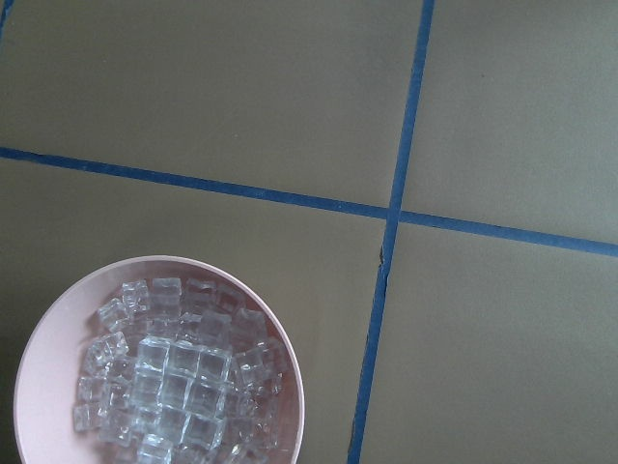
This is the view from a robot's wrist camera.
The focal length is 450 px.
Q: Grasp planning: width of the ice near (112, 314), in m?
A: 0.023 m
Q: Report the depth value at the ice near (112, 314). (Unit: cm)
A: 35.3 cm
